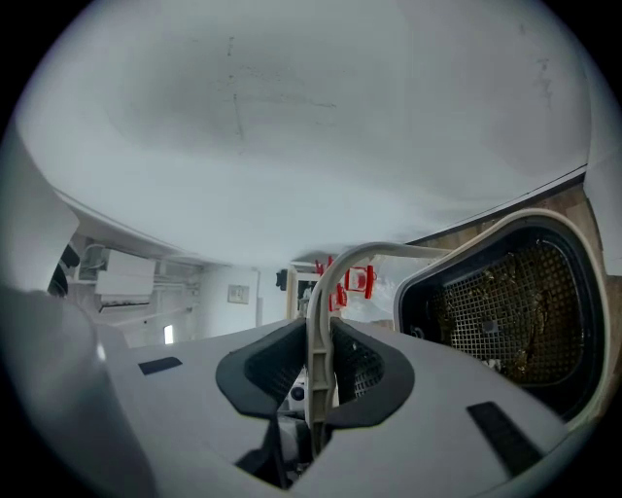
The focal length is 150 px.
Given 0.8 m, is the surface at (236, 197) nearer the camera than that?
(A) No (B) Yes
B
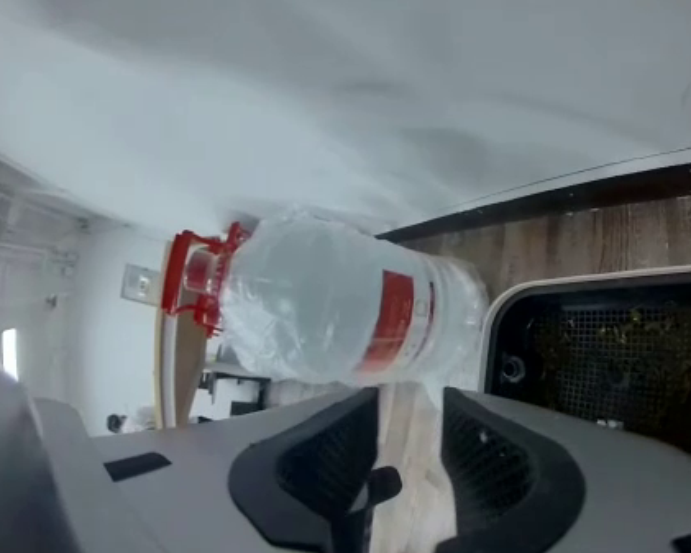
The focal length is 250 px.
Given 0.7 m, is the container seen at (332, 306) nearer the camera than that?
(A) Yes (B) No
A
